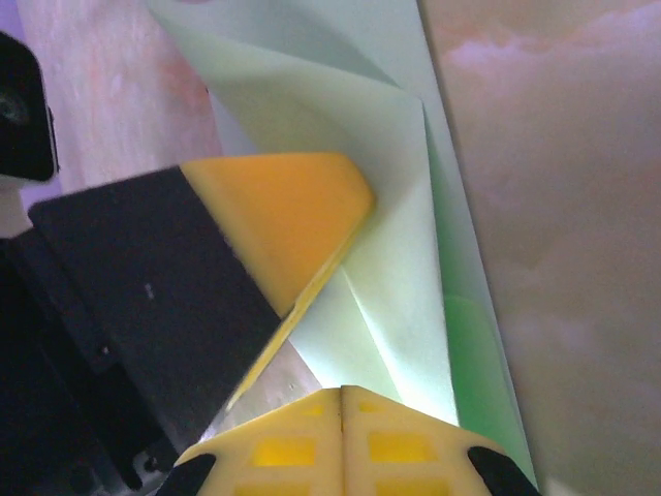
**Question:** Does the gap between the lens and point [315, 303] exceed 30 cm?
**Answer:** no

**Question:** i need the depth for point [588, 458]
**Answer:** That's 8 cm.

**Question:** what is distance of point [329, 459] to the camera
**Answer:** I'd say 6 cm.

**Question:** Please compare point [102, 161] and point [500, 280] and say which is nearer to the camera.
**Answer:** Point [500, 280] is nearer the lens.

